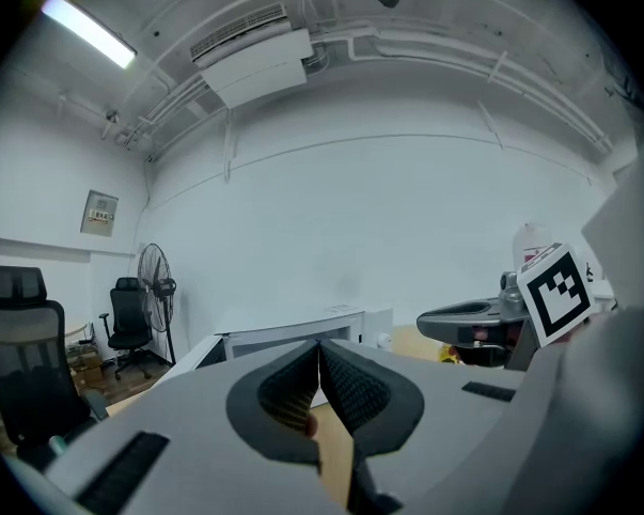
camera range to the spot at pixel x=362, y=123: 112.9 centimetres.
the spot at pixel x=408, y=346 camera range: 63.6 centimetres.
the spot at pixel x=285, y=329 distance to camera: 31.1 centimetres.
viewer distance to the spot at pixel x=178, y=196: 144.8 centimetres.
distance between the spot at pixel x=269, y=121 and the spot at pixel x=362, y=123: 92.4 centimetres.
